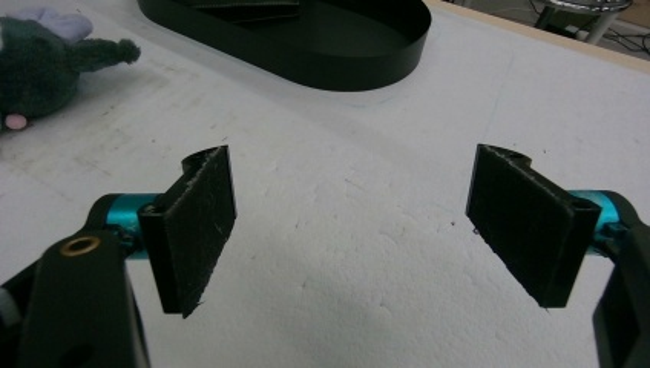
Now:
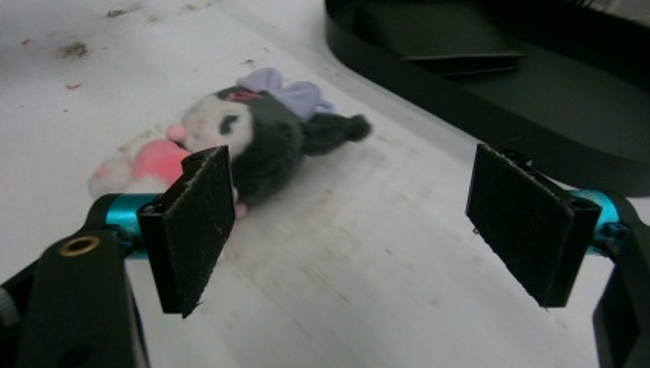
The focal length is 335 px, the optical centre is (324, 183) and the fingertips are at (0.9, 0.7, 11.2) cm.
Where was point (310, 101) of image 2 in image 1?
[75, 27]
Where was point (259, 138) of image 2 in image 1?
[11, 47]
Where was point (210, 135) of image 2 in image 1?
out of view
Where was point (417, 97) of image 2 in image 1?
[207, 38]
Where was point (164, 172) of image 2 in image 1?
out of view
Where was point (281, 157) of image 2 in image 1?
[41, 66]
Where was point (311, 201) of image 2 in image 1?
[95, 114]
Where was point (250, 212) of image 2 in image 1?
[33, 125]
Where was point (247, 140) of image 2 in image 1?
out of view
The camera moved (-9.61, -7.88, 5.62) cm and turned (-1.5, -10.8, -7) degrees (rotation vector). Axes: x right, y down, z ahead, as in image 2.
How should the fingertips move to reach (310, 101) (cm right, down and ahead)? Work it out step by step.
Same point in image 1: (75, 27)
Lens distortion: small
Without the rotation = (75, 27) rotated by (1.5, 10.8, 7) degrees = (178, 10)
Shift in x = 178 - 310 = -132 px
Pixels from centre = 178 - 324 = -146 px
Depth = (focal length · move right - pixels from centre · move ahead) / shift = (335 · (-9.61) - (-146) · 5.62) / (-132) = (-3219.35 - (-820.52)) / (-132) = -2398.83 / (-132) = 18.2 cm
Right of the camera = (x - centre x) · depth / focal length = (310 - 324) · 18.2 / 335 = -0.8 cm
Down from the camera = (y - centre y) · depth / focal length = (101 - 183) · 18.2 / 335 = -4.5 cm
Offset = (right, down, depth) - fingertips = (-0.8, -4.5, 18.2) - (0.9, 0.7, 11.2) = (-1.7, -5.2, 7.0) cm
Would the fingertips close on that exact spot? no
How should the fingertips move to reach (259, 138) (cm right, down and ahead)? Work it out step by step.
Same point in image 1: (11, 47)
Lens distortion: small
Without the rotation = (11, 47) rotated by (1.5, 10.8, 7) degrees = (126, 26)
Shift in x = 126 - 259 = -133 px
Pixels from centre = 126 - 324 = -198 px
Depth = (focal length · move right - pixels from centre · move ahead) / shift = (335 · (-9.61) - (-198) · 5.62) / (-133) = (-3219.35 - (-1112.76)) / (-133) = -2106.59 / (-133) = 15.8 cm
Right of the camera = (x - centre x) · depth / focal length = (259 - 324) · 15.8 / 335 = -3.1 cm
Down from the camera = (y - centre y) · depth / focal length = (138 - 183) · 15.8 / 335 = -2.1 cm
Offset = (right, down, depth) - fingertips = (-3.1, -2.1, 15.8) - (0.9, 0.7, 11.2) = (-4.0, -2.8, 4.6) cm
Would the fingertips close on that exact spot? no
